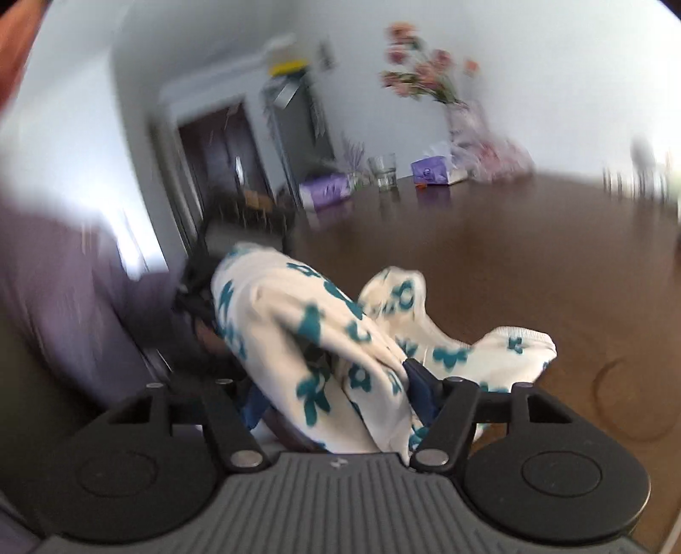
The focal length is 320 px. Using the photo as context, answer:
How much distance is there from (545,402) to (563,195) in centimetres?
67.8

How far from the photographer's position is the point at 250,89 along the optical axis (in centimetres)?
339.6

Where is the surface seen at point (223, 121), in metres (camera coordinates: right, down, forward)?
(-1.526, -2.169, 3.474)

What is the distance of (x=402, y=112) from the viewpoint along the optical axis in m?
1.520

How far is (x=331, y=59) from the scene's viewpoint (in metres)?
2.092

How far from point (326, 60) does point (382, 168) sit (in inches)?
80.92

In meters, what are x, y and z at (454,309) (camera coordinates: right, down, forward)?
(0.111, 0.018, 0.302)

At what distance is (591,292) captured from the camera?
0.835 feet

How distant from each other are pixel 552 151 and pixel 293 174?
2931mm

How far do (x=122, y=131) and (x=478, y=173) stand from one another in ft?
10.178

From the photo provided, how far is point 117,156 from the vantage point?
7.417ft

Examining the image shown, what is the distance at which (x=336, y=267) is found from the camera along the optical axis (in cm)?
47.8

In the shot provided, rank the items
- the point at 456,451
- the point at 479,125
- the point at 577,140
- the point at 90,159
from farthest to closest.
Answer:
the point at 90,159 > the point at 479,125 > the point at 577,140 > the point at 456,451

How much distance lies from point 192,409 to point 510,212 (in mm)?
598

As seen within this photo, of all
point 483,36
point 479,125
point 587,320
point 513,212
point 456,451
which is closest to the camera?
point 456,451

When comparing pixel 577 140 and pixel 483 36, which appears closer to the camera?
pixel 577 140

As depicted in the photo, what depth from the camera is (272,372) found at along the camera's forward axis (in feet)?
0.368

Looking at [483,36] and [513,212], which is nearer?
[513,212]

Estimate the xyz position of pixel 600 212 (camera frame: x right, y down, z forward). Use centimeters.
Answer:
(46.6, -14.2, 42.2)

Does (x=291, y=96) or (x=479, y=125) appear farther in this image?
(x=291, y=96)

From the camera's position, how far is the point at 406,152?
1.651m

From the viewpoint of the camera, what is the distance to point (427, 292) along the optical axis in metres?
0.347

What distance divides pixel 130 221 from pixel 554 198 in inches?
128.65
